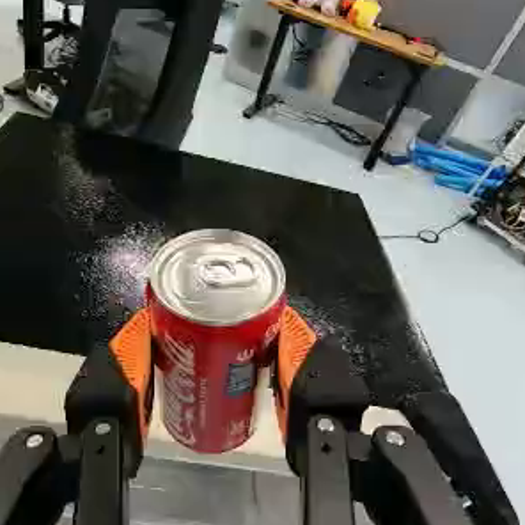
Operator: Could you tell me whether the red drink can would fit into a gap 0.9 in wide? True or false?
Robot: false
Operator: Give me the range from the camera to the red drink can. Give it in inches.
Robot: 6.4 in
